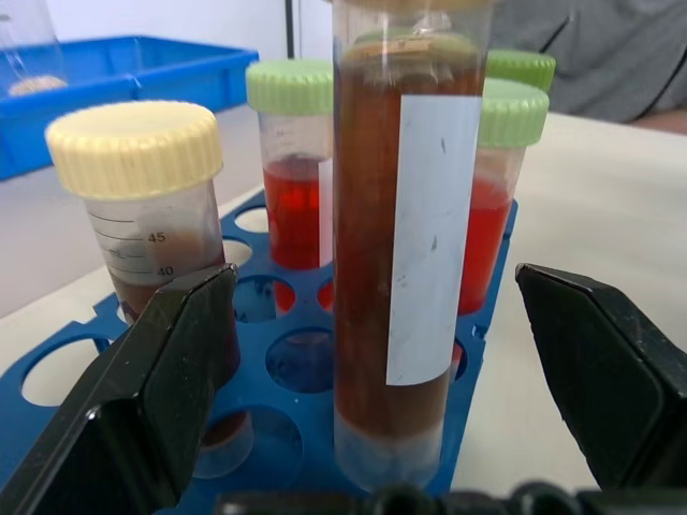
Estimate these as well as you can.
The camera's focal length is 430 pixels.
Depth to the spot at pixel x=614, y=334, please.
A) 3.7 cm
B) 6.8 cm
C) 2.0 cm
B) 6.8 cm
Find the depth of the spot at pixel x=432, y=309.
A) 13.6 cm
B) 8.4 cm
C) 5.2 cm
B) 8.4 cm
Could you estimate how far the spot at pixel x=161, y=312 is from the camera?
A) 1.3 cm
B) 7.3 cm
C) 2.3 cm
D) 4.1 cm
B) 7.3 cm
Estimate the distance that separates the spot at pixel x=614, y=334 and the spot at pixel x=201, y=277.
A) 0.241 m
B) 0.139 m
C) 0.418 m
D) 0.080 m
D) 0.080 m
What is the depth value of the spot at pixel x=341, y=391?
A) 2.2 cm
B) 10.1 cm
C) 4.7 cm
B) 10.1 cm
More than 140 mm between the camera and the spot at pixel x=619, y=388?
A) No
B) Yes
A) No
